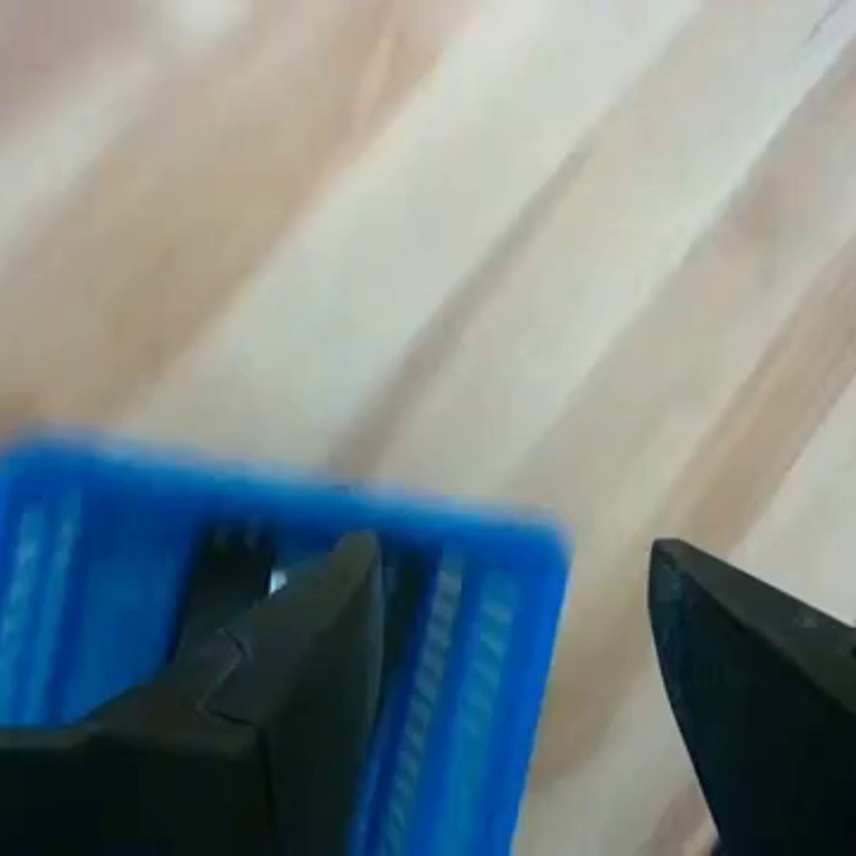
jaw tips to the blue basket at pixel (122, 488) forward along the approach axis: 4 centimeters.
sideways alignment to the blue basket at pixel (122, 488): Left: 8 centimeters.
